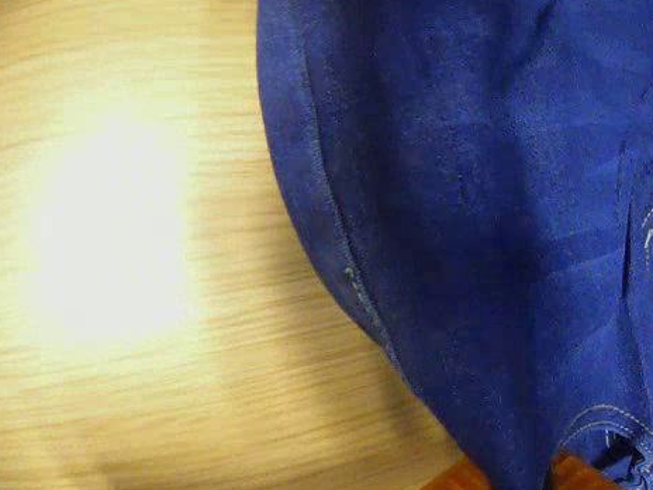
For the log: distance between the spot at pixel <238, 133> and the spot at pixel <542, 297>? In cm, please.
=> 10.5
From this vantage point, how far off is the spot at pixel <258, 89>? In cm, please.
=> 10.7
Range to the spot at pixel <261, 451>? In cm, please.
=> 12.1
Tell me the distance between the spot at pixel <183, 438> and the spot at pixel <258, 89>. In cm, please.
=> 10.5
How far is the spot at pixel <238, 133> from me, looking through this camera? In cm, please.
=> 11.5
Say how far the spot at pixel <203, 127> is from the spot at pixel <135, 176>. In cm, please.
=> 2.2
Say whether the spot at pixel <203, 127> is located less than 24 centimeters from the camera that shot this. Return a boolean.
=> True
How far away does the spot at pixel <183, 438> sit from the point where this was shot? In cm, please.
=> 11.6
